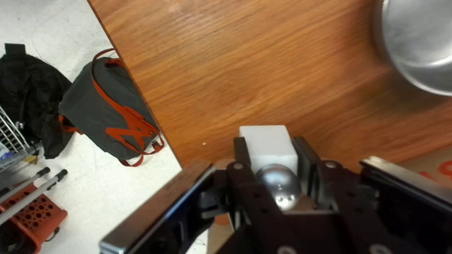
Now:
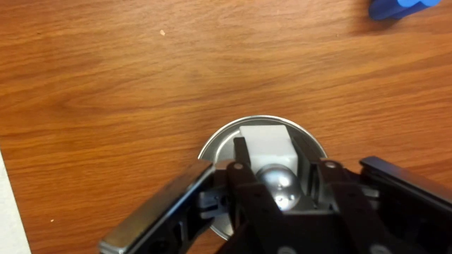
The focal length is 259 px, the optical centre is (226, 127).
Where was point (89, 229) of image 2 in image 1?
hidden
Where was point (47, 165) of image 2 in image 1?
[186, 93]
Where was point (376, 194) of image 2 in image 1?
on the gripper
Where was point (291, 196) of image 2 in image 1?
moved
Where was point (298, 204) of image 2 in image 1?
moved
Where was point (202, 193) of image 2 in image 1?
on the gripper
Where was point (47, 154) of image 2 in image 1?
[183, 81]
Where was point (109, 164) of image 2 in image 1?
[249, 73]
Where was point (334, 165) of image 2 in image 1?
on the gripper
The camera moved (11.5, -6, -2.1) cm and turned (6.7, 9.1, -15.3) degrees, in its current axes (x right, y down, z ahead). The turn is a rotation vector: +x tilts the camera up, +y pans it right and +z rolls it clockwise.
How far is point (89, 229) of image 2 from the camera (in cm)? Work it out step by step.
In image 1: hidden, so can't triangulate
Depth ≈ 28.6 cm
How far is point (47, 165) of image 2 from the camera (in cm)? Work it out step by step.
In image 1: (186, 93)
Lens distortion: small
Without the rotation = (186, 93) rotated by (-6.7, -9.1, 15.3) degrees = (150, 107)
Disparity in x = 150 - 47 = 103 px
Pixels from centre = 150 - 226 = -76 px
Depth = (focal length · move right - pixels from centre · move ahead) / disparity = (259 · 11.5 - (-76) · (-2.1)) / 103 = (2978.5 - 159.6) / 103 = 2818.9 / 103 = 27.4 cm
